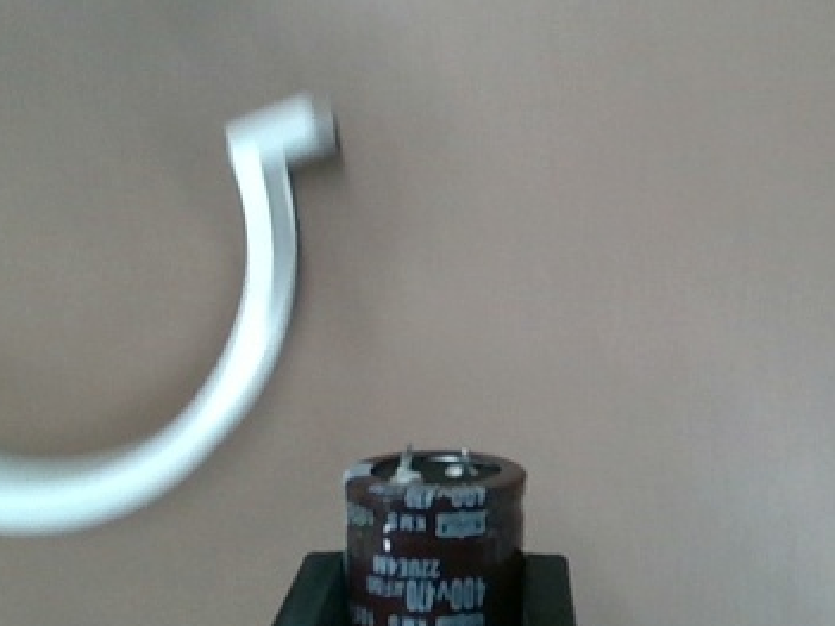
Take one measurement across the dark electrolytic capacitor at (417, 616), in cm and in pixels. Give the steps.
Actual size ≈ 2.6 cm
Endpoints: (350, 616), (522, 616)
Size in pixels = 522 − 350 = 172 px
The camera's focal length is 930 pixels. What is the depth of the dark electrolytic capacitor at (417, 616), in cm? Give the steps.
Distance from the camera = focal length × actual size ÷ size in pixels = 930 × 2.6 ÷ 172 = 14.1 cm
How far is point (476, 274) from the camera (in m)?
0.281
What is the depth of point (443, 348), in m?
0.284
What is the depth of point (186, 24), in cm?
27.4
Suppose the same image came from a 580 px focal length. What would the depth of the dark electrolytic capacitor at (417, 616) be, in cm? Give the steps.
Distance from the camera = focal length × actual size ÷ size in pixels = 580 × 2.6 ÷ 172 = 8.8 cm
